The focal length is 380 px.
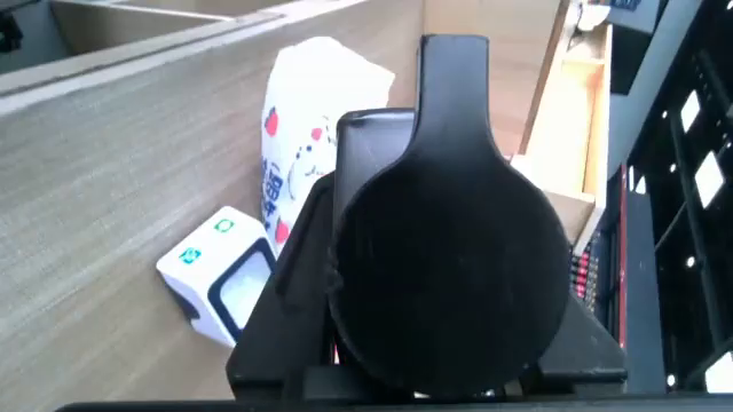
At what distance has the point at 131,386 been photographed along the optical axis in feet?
1.192

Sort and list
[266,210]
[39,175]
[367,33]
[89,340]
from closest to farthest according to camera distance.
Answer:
[39,175]
[89,340]
[266,210]
[367,33]

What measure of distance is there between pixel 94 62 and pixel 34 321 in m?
0.193

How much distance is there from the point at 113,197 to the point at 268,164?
159mm

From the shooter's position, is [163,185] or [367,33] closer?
[163,185]

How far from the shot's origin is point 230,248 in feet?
1.146

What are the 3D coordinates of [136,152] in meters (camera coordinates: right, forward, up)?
(-0.184, 0.296, 0.041)

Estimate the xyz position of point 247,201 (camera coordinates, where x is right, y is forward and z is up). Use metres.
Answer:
(-0.138, 0.434, 0.002)

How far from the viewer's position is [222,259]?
1.126 ft

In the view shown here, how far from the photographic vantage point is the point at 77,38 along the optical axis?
2.569 ft

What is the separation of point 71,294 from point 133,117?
0.145 metres

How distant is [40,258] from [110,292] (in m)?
0.068

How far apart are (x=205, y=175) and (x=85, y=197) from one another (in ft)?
0.357

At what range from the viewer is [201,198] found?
36.9cm

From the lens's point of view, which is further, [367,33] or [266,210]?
[367,33]

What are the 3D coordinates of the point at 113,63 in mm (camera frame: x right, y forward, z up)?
(-189, 276, 105)

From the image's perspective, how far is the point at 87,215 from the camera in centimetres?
27.7

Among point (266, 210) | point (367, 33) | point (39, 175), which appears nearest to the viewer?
point (39, 175)

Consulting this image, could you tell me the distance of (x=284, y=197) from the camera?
1.343ft

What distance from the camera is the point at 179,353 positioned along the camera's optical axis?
41.1 cm

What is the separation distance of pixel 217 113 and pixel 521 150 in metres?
0.643

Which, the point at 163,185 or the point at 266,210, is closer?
the point at 163,185

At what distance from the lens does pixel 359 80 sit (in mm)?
393
